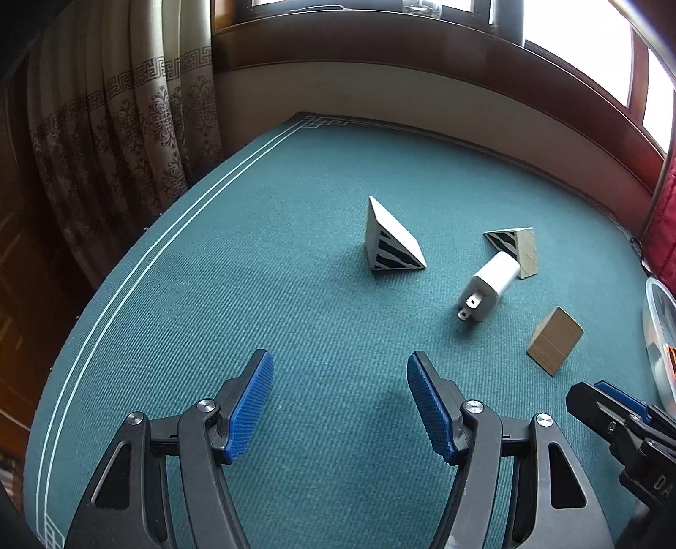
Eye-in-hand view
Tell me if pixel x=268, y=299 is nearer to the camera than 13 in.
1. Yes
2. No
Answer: 1
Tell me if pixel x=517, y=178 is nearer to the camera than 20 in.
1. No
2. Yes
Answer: 2
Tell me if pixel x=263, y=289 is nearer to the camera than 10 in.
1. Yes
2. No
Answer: 1
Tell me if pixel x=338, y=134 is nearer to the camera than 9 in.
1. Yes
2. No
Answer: 2
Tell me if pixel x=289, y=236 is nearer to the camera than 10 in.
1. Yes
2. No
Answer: 1
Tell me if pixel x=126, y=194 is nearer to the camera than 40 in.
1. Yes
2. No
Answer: 1
